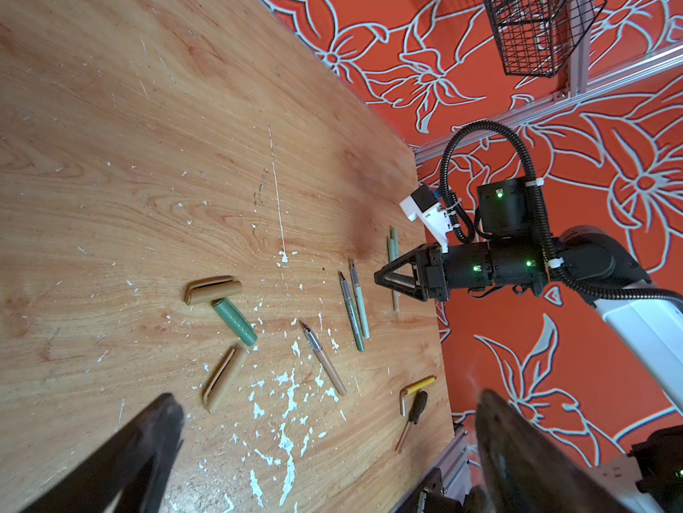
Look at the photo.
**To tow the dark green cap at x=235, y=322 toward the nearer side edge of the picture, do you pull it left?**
yes

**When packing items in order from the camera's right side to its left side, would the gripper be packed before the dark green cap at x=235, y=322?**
yes

